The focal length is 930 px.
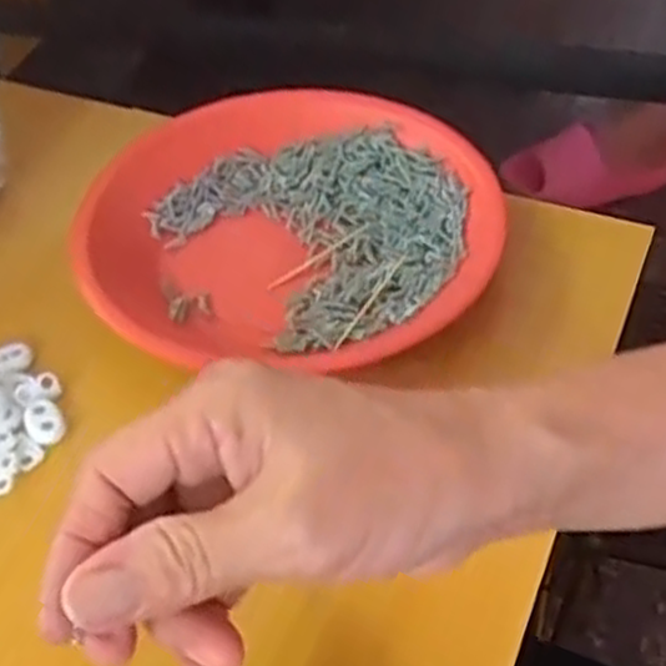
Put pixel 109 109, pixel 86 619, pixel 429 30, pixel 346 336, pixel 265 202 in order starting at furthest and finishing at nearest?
1. pixel 429 30
2. pixel 109 109
3. pixel 265 202
4. pixel 346 336
5. pixel 86 619

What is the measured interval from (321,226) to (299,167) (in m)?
0.042

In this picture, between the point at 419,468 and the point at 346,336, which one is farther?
the point at 346,336

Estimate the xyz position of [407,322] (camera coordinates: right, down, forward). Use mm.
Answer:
(31, -4, 390)

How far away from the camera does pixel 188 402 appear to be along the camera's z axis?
0.254 metres

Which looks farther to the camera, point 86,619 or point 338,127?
point 338,127

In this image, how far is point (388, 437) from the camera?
248 mm

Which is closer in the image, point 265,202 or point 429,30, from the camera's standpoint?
point 265,202

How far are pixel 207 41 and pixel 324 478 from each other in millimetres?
595

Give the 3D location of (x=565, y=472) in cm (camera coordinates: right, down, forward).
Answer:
(6.5, 3.9, 26.1)

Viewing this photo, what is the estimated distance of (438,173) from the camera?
0.456m

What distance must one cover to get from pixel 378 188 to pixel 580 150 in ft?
2.961

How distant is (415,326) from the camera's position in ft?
1.272

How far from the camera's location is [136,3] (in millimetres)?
748

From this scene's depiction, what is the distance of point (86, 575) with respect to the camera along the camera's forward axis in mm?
237

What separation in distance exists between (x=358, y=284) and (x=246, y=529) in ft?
0.652

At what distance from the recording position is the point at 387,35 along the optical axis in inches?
74.74

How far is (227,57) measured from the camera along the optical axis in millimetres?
755

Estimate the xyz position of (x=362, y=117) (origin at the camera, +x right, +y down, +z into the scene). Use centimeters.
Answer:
(1.5, -11.3, 48.7)

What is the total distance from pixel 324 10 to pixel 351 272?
5.115 feet

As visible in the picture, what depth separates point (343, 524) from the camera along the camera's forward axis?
237 mm

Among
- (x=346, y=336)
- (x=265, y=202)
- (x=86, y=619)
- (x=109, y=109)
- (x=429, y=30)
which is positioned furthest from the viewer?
(x=429, y=30)

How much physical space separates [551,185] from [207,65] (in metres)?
0.665
